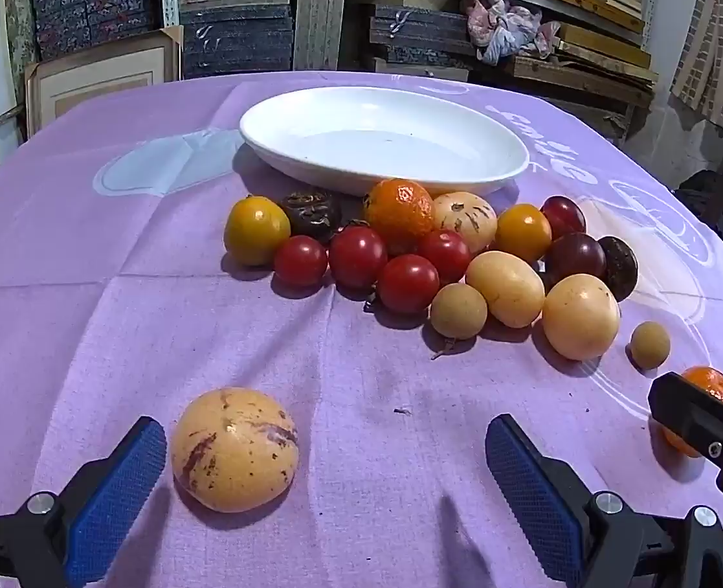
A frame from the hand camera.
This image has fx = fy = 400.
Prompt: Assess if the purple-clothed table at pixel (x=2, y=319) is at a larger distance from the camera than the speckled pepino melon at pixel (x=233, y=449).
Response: Yes

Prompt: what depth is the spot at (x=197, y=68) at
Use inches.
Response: 45.8 inches

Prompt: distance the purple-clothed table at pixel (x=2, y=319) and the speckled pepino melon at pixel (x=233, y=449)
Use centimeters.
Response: 19.8 centimeters

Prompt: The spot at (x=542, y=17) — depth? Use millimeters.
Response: 1161 millimeters

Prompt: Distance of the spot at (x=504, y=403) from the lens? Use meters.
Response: 0.169 meters

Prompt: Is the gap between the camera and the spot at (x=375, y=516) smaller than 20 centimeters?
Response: Yes

